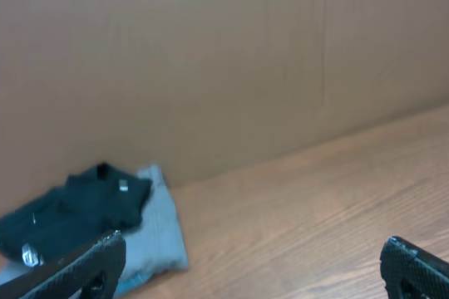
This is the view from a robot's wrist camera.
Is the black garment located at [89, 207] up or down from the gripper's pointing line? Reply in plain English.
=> In the tool frame, pointing straight at the black garment located at [89, 207] requires the gripper to move down.
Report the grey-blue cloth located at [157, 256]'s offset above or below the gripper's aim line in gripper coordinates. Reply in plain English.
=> In the gripper's own frame, the vertical correction needed to align with the grey-blue cloth located at [157, 256] is 0.259 m down.
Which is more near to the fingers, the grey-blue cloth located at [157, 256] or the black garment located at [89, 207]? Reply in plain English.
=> Relative to the fingertips, the closer of the grey-blue cloth located at [157, 256] and the black garment located at [89, 207] is the grey-blue cloth.
